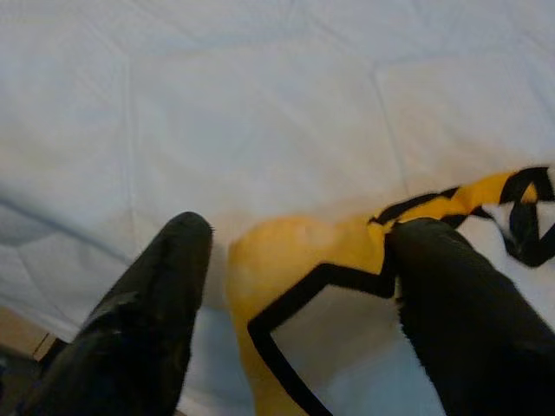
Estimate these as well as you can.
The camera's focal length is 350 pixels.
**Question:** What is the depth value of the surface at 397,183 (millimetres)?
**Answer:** 139 millimetres.

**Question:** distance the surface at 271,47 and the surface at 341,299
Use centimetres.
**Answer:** 11.7 centimetres.

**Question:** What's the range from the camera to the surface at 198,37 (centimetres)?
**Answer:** 15.6 centimetres.

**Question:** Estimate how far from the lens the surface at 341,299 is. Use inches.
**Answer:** 3.7 inches.

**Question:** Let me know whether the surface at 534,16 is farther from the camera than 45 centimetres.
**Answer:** No.

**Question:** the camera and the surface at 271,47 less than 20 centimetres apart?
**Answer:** Yes.

